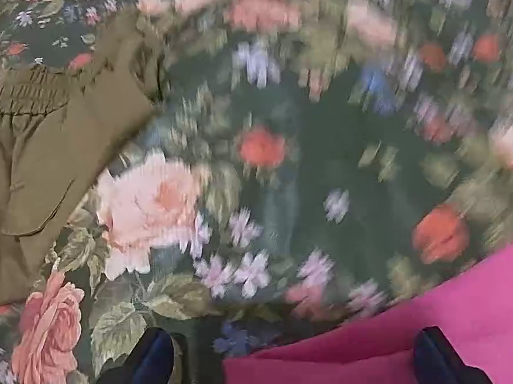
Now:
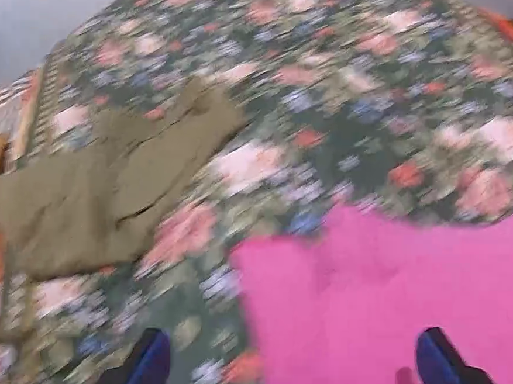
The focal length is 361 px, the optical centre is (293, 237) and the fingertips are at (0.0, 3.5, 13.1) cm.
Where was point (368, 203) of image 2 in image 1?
[368, 298]
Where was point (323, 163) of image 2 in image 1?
[282, 212]
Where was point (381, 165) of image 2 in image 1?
[397, 212]
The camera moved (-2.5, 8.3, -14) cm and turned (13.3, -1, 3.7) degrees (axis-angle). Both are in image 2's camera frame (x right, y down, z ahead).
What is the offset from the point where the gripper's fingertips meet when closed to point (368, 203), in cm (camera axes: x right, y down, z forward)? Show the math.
In image 1: (368, 298)
Lens distortion: small
With the camera's turn undone = (368, 298) rotated by (-13.3, 1, -3.7) degrees = (387, 384)
Disparity in y = 384 − 203 = 181 px
Pixels from centre = 384 − 237 = 147 px
Depth = (focal length × move down − pixels from centre × move ahead) / disparity = (361 × 8.3 − 147 × (-14)) / 181 = (2996.3 − (-2058)) / 181 = 5054.3 / 181 = 27.9 cm
Right of the camera ≈ 6.0 cm
Down from the camera ≈ -2.8 cm
From the fingertips = (right, down, depth) − fingertips = (6.0, -2.8, 27.9) − (0.0, 3.5, 13.1) = (6.0, -6.3, 14.8) cm
If I closed now, would that point be between the fingertips? no
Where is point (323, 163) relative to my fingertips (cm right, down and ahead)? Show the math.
In image 1: (282, 212)
Lens distortion: small
With the camera's turn undone = (282, 212) rotated by (-13.3, 1, -3.7) degrees = (289, 297)
Disparity in y = 297 − 163 = 134 px
Pixels from centre = 297 − 237 = 60 px
Depth = (focal length × move down − pixels from centre × move ahead) / disparity = (361 × 8.3 − 60 × (-14)) / 134 = (2996.3 − (-840)) / 134 = 3836.3 / 134 = 28.6 cm
Right of the camera ≈ 2.5 cm
Down from the camera ≈ -6.0 cm
From the fingertips = (right, down, depth) − fingertips = (2.5, -6.0, 28.6) − (0.0, 3.5, 13.1) = (2.5, -9.5, 15.5) cm
If I closed now, would that point be between the fingertips? no
